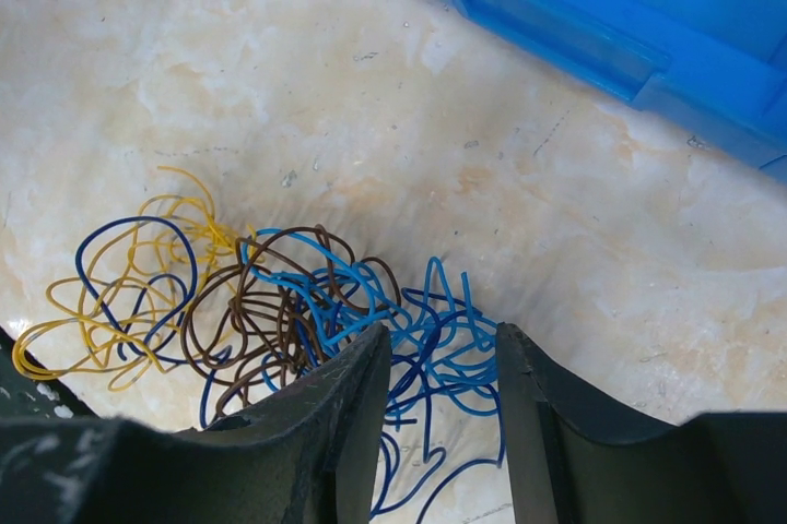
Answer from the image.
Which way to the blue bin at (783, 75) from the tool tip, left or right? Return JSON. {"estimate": "right"}
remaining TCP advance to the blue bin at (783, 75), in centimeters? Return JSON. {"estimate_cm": 3.1}
